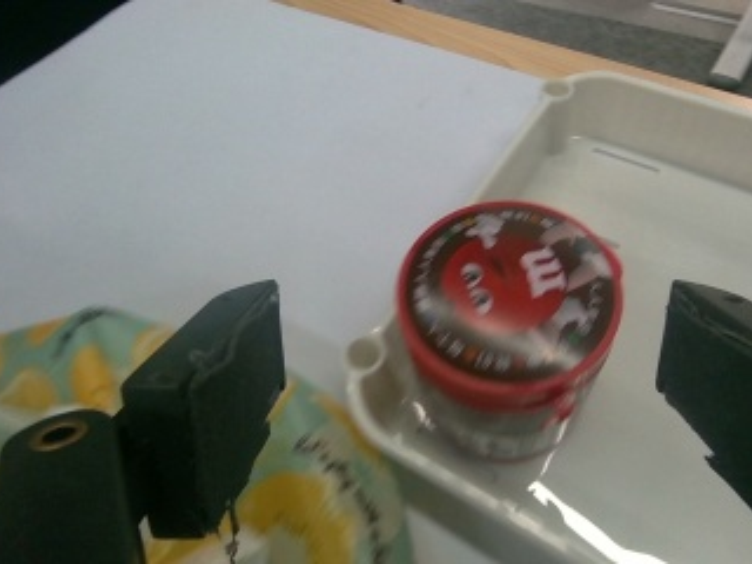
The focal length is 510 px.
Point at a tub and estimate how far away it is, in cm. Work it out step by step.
Position in the image: (506, 301)
Endpoints: (400, 274), (596, 372)
Size in the image = √((596 - 400)² + (372 - 274)²) = 219 px
Real size ≈ 5.9 cm
Depth = focal length × real size / size in the image = 510 × 5.9 / 219 = 13.7 cm
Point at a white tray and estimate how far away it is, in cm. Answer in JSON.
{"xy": [741, 177], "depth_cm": 24.9}
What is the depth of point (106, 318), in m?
0.167
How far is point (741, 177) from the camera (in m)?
0.249
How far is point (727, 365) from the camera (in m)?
0.076
